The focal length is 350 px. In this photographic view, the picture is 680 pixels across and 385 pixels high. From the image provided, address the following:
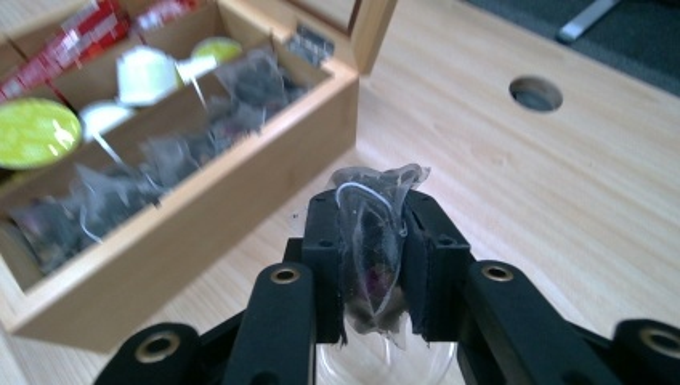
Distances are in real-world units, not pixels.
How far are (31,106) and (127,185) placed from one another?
9.7 cm

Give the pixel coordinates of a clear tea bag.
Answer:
(372, 241)

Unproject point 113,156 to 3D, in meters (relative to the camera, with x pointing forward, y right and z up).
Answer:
(0.219, -0.143, 0.023)

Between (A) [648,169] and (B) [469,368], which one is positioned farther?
(A) [648,169]

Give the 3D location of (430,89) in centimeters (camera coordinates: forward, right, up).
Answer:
(33.5, 8.8, 9.9)

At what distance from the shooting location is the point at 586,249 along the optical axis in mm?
250

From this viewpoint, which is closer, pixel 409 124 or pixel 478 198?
pixel 478 198

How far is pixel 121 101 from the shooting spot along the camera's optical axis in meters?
0.245

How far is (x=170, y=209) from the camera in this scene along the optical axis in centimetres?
18.2

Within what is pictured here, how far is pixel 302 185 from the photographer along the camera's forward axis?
0.893ft

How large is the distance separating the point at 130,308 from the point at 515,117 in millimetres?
334

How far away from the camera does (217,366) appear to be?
63mm

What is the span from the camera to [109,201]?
193 millimetres

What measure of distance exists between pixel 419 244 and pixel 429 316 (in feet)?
0.054

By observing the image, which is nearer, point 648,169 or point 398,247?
point 398,247

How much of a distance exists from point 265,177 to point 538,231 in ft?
0.661

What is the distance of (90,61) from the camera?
0.244m

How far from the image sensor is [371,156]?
0.294 m
